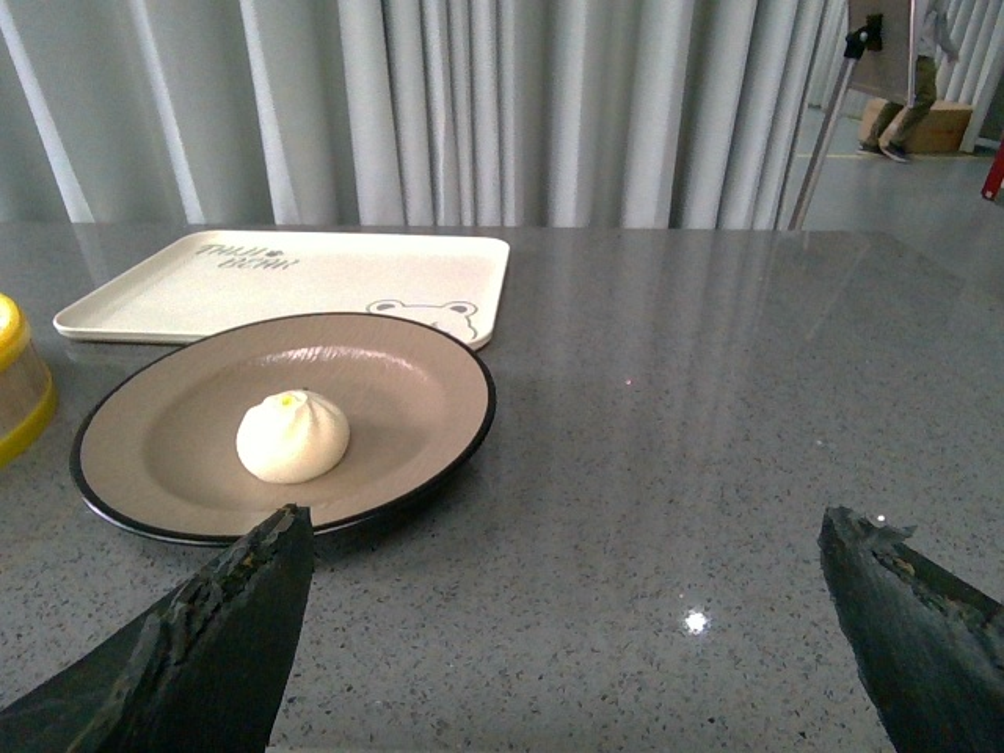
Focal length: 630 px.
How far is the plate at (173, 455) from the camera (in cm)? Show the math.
Real span ≈ 21.6 cm
Edge pixels: (70, 451), (495, 405)
Apparent span = √((495 − 70)² + (451 − 405)²) = 427 px
Depth = focal length × real span / apparent span = 630 × 21.6 / 427 = 31.9 cm
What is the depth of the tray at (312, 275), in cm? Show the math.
Real span ≈ 37.4 cm
Edge pixels: (104, 284), (501, 292)
Apparent span = √((501 − 104)² + (292 − 284)²) = 397 px
Depth = focal length × real span / apparent span = 630 × 37.4 / 397 = 59.4 cm
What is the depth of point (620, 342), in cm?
51.6
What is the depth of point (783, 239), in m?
0.770
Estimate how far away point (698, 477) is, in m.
0.365
